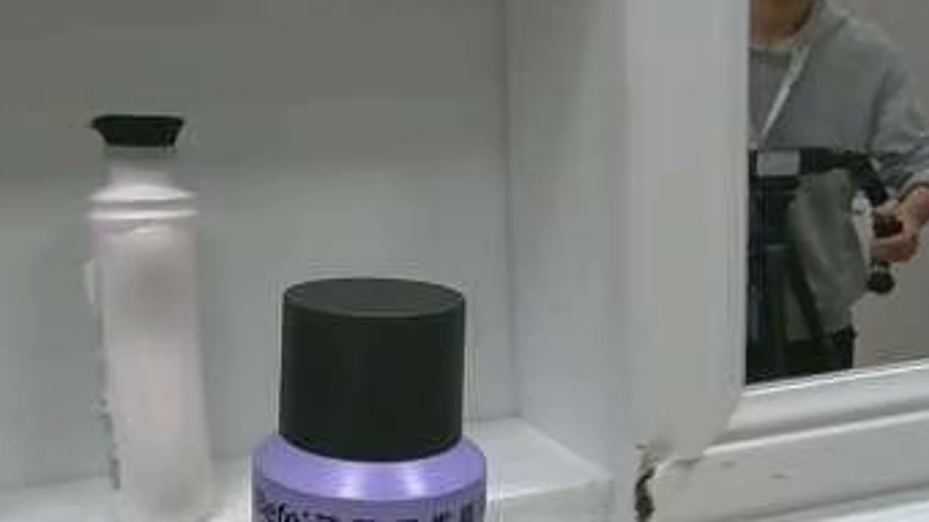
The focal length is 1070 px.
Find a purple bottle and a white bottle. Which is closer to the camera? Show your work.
Purple bottle: pixel (367, 479), depth ~ 17.9 cm
White bottle: pixel (140, 274), depth ~ 36.3 cm
Comparison: 17.9 < 36.3
Closer to the camera: purple bottle
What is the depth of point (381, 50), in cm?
45.0
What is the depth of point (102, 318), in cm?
37.1
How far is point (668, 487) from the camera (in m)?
0.392
